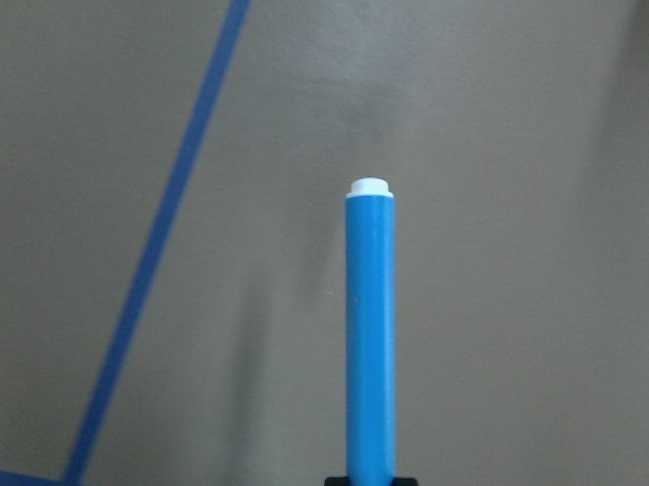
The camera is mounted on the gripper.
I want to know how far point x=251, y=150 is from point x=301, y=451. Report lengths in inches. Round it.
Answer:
roughly 7 inches
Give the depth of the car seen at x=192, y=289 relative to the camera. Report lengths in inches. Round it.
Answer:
I can't see the car here.
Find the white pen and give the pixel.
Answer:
No white pen in view, so I can't say.
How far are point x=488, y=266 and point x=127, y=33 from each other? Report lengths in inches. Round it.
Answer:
roughly 10 inches
